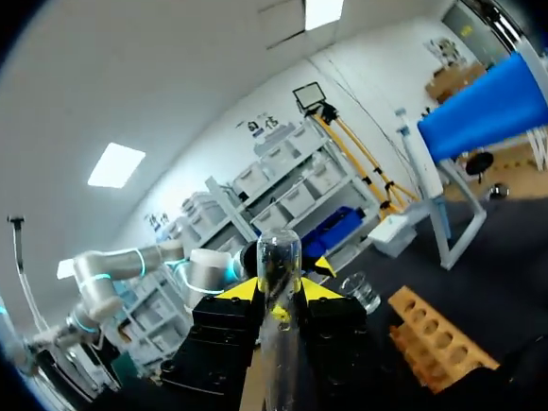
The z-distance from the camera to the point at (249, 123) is 8 ft.
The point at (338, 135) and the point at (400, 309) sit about 8 ft from each other.
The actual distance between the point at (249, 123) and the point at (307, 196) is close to 4 ft.
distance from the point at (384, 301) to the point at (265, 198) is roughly 7 ft
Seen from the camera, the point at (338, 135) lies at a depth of 7 ft.
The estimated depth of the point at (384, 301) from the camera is 1 ft.
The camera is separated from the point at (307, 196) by 6 ft.
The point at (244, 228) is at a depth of 6 ft.
